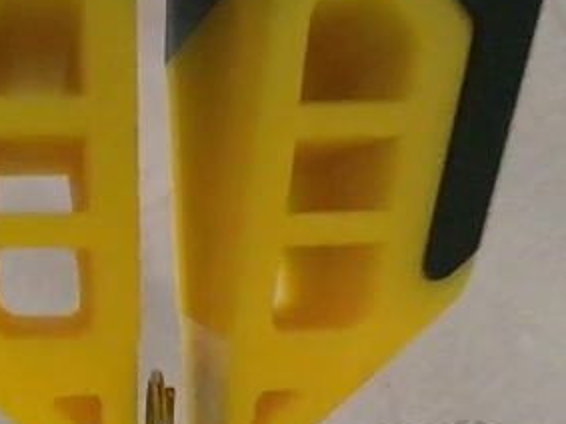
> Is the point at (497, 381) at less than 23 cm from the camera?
No
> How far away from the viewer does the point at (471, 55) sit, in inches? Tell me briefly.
Seen from the camera, the point at (471, 55) lies at a depth of 3.1 in.
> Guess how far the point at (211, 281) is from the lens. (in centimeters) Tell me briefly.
The distance from the camera to the point at (211, 281) is 8.8 cm.
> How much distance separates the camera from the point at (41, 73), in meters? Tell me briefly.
The camera is separated from the point at (41, 73) by 0.073 m.
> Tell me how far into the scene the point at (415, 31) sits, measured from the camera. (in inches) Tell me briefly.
The point at (415, 31) is at a depth of 3.0 in.
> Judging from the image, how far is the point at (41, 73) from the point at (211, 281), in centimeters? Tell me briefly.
Straight-line distance, the point at (41, 73) to the point at (211, 281): 3.0 cm.
